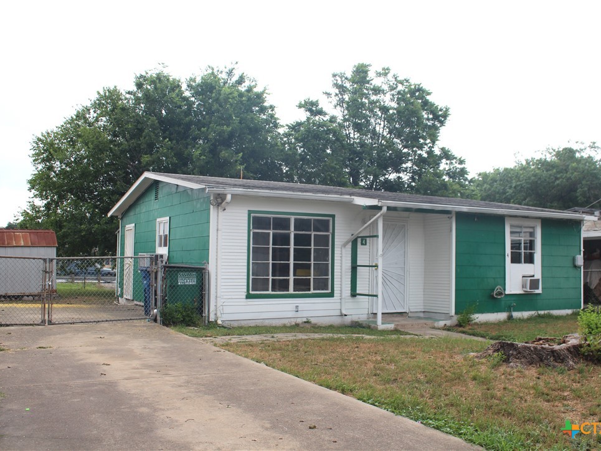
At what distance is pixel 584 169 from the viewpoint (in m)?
36.1

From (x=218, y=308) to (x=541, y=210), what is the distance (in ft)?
29.4

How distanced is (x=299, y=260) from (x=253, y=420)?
7111mm

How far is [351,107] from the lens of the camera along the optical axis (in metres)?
34.0

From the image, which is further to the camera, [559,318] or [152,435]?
[559,318]

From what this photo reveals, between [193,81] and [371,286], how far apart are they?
17.7 m

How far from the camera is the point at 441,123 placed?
113ft

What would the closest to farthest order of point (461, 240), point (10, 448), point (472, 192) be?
point (10, 448)
point (461, 240)
point (472, 192)

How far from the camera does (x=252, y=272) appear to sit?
11313 mm

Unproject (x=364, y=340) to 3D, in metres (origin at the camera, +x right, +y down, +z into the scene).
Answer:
(1.09, 1.96, 9.69)

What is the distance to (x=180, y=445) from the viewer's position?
4.16 m

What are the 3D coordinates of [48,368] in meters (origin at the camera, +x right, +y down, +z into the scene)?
(-2.92, 1.66, 6.66)

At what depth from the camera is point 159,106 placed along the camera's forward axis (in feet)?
83.7

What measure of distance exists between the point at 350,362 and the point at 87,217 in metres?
18.0

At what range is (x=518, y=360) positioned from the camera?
6852 mm

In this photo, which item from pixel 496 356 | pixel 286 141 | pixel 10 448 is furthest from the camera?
pixel 286 141

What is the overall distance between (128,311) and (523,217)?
10.1 metres

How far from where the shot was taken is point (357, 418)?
4.88 meters

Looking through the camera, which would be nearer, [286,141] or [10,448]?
[10,448]

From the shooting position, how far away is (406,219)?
43.9ft

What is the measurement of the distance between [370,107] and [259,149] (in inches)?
393

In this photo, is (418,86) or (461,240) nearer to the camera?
(461,240)

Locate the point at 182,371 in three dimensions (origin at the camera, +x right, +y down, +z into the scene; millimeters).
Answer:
(-1380, 1704, 6670)
